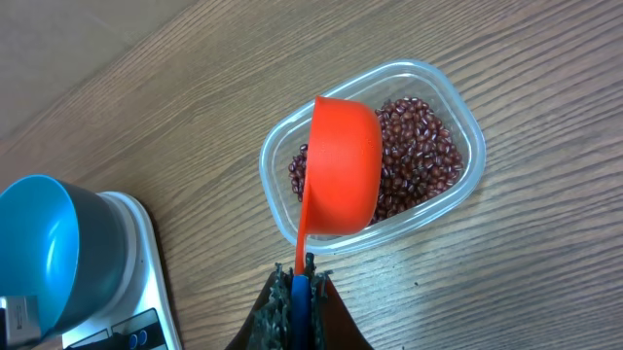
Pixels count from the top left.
which is deeper the beans located at [420, 155] or the scale located at [136, 291]
Tell me briefly.
I'd go with the scale.

Is the bowl located at [40, 247] set back farther from the camera than pixel [509, 243]? Yes or no?
yes

The beans located at [420, 155] to the scale located at [136, 291], how far? Tell me briefly.
Close to 32.6 centimeters.

Need depth of pixel [372, 51] from the camera. Tell me briefly.
The camera is 32.6 centimeters from pixel [372, 51].

How far is pixel [29, 193] from me, looking through this camera? Tell me briefly.
About 33.9 centimeters.

